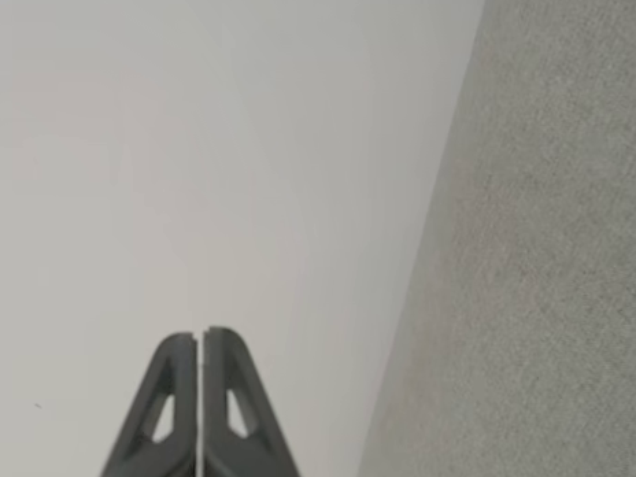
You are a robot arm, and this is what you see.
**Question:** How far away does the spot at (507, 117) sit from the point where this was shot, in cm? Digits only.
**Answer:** 32.7

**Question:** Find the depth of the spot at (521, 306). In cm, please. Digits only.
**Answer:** 29.8

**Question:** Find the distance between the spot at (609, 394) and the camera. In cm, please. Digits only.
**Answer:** 23.8

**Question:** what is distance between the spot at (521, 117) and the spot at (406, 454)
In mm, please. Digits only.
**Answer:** 232

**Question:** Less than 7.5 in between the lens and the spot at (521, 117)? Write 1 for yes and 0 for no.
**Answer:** 0

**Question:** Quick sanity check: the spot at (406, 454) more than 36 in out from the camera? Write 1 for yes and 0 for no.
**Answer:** 0

